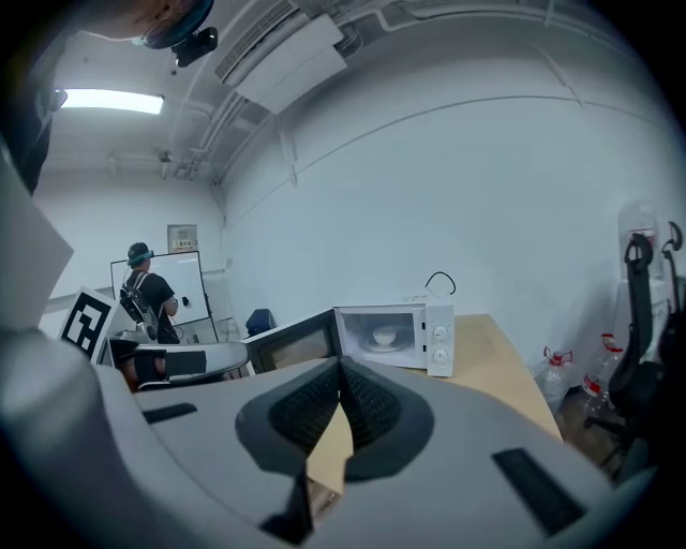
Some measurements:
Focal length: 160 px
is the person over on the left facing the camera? No, they have their back to the camera.
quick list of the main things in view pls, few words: microwave, white bowl, table, gripper, person, whiteboard, office chair, plastic bottles, ceiling light
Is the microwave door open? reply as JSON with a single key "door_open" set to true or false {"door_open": true}
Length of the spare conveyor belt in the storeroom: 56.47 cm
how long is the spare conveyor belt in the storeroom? The spare conveyor belt is 56.47 cm long.
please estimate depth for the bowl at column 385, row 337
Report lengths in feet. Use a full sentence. Relative to the camera, the bowl at column 385, row 337 sits at a depth of 1.9 ft.
